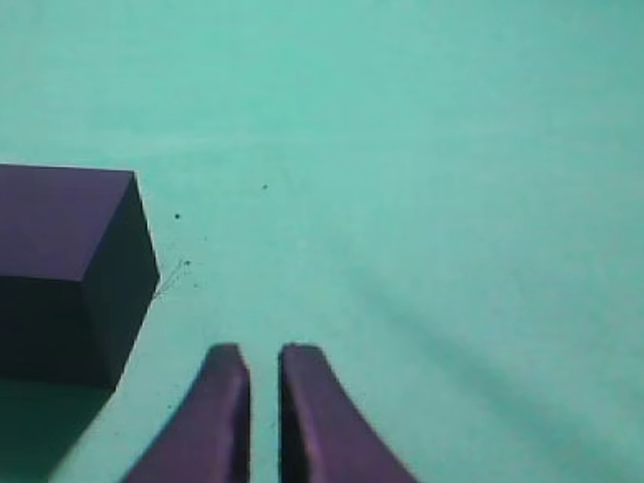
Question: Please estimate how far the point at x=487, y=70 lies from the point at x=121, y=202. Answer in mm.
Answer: About 221 millimeters

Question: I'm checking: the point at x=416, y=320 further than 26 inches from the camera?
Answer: No

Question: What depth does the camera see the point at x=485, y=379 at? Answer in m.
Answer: About 0.280 meters

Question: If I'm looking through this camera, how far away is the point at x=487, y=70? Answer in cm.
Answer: About 41.7 centimeters

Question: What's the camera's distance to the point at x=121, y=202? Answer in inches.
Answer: About 10.9 inches

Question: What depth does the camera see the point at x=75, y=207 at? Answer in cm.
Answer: About 27.3 centimeters

